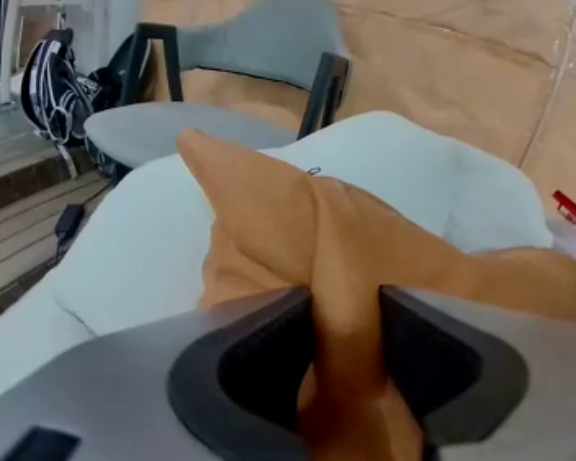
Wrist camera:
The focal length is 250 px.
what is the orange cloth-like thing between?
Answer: It's between the two dark gripper jaws.
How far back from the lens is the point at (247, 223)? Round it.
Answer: 12cm
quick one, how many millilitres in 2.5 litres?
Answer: There are 2500 millilitres in 2.5 litres.
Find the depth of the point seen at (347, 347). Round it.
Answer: 10cm
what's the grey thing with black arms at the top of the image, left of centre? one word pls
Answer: Chair
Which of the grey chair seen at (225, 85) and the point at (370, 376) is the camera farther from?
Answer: the grey chair seen at (225, 85)
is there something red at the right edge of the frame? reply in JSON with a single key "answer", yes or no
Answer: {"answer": "yes"}
